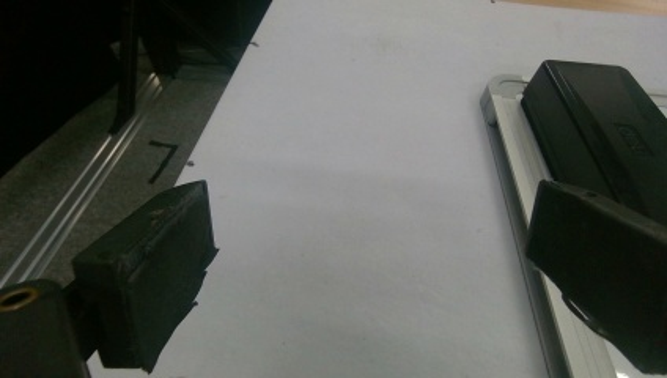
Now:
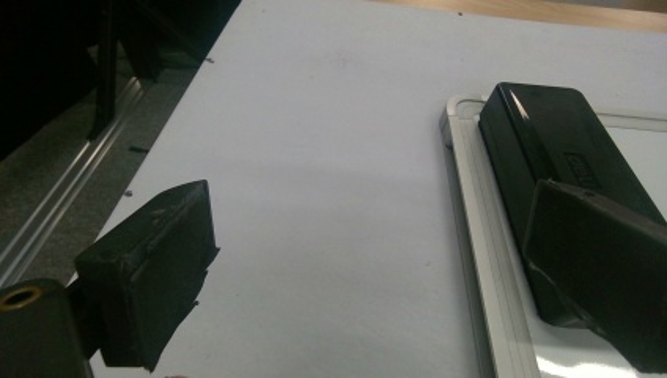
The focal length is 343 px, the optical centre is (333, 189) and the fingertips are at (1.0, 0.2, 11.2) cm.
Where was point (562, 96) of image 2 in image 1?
[610, 73]
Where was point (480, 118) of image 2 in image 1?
[523, 97]
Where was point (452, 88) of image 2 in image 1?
[491, 71]
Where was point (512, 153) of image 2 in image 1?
[561, 126]
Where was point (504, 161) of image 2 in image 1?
[549, 135]
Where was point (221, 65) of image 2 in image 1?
[265, 49]
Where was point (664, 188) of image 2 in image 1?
out of view
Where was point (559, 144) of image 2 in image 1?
[609, 115]
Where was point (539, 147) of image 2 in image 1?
[590, 119]
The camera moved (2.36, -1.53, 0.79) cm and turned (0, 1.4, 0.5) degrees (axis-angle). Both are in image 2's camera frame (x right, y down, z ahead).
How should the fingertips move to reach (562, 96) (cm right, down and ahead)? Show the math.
Same point in image 1: (610, 73)
Lens distortion: small
Corrected for the turn = (610, 73) rotated by (0, -1.4, -0.5) degrees = (595, 73)
Parallax in x = 595 - 562 = 33 px
Pixels from centre = 595 - 333 = 262 px
Depth = (focal length · move right - pixels from centre · move ahead) / parallax = (343 · 2.36 - 262 · 0.79) / 33 = (809.48 - 206.98) / 33 = 602.5 / 33 = 18.3 cm
Right of the camera ≈ 12.4 cm
Down from the camera ≈ -5.0 cm
From the fingertips = (right, down, depth) - fingertips = (12.4, -5.0, 18.3) - (1.0, 0.2, 11.2) = (11.4, -5.2, 7.1) cm
Would the fingertips close on that exact spot? no
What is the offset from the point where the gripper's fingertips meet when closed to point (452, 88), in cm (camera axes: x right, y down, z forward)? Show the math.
Same point in image 1: (491, 71)
Lens distortion: small
Corrected for the turn = (491, 71) rotated by (0, -1.4, -0.5) degrees = (480, 71)
Parallax in x = 480 - 452 = 28 px
Pixels from centre = 480 - 333 = 147 px
Depth = (focal length · move right - pixels from centre · move ahead) / parallax = (343 · 2.36 - 147 · 0.79) / 28 = (809.48 - 116.13) / 28 = 693.35 / 28 = 24.8 cm
Right of the camera = (x - centre x) · depth / focal length = (452 - 333) · 24.8 / 343 = 8.6 cm
Down from the camera = (y - centre y) · depth / focal length = (88 - 189) · 24.8 / 343 = -7.3 cm
From the fingertips = (right, down, depth) - fingertips = (8.6, -7.3, 24.8) - (1.0, 0.2, 11.2) = (7.6, -7.5, 13.6) cm
Would the fingertips close on that exact spot? no
